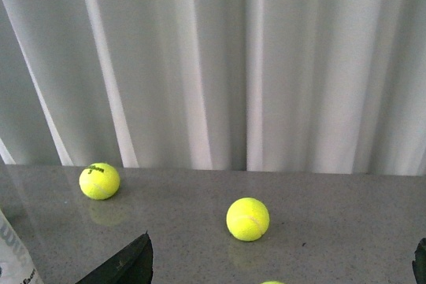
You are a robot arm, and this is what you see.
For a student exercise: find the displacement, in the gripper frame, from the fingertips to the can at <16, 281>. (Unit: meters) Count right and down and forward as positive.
-0.245, 0.180, 0.139
